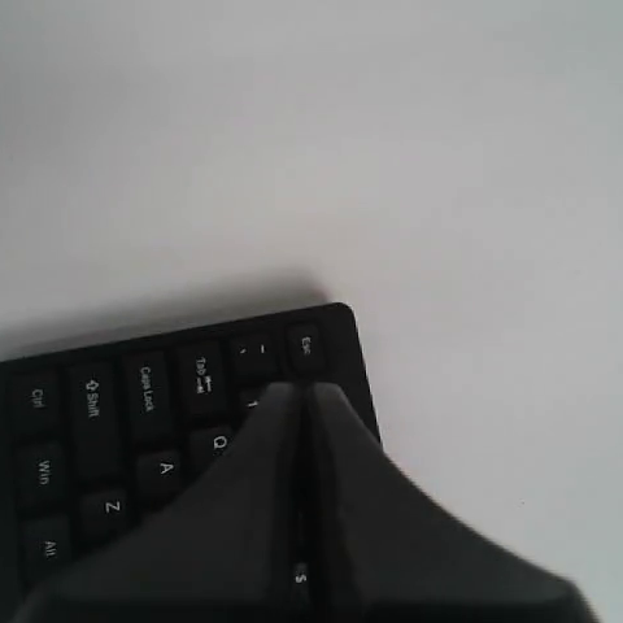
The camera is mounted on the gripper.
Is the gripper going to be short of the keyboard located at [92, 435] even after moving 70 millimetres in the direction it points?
yes
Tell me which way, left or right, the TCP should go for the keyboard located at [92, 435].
left
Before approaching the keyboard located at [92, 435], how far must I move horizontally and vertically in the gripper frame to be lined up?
left: 70 millimetres, then down: 51 millimetres
